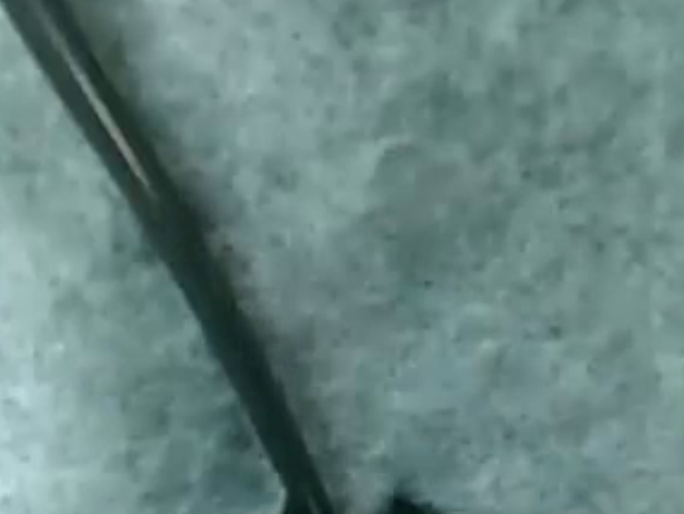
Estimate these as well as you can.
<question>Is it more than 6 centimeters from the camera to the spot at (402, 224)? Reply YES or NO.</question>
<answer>YES.</answer>
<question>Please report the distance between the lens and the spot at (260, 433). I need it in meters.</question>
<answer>0.135 meters.</answer>
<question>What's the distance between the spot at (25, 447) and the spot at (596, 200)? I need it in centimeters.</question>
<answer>7.5 centimeters.</answer>
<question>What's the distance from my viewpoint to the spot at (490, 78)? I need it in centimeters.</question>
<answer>12.0 centimeters.</answer>
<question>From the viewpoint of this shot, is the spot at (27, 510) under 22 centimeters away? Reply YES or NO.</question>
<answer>YES.</answer>
